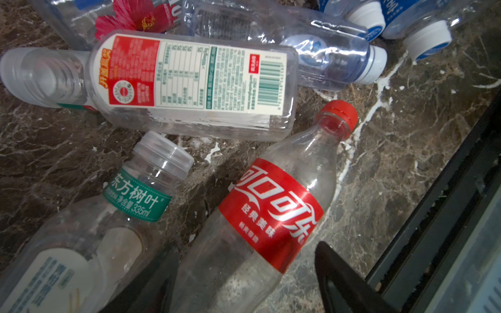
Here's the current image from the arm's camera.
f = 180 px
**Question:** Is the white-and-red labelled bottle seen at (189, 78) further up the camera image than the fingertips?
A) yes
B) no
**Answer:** A

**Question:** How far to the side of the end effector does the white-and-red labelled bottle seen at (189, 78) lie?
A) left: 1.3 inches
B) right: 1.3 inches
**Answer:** A

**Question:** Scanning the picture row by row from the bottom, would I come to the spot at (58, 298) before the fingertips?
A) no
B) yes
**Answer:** B

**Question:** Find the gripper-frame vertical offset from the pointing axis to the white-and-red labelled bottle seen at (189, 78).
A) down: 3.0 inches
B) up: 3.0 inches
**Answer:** B

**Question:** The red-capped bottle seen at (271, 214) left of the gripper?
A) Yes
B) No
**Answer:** B

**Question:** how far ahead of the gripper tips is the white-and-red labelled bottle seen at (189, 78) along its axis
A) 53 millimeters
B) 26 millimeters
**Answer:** A

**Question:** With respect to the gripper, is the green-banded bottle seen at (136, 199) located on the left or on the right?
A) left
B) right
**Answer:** A

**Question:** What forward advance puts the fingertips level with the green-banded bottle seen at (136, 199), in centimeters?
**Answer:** 2.4 centimeters

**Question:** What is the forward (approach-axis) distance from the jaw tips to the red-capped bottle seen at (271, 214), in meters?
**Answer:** 0.016 meters

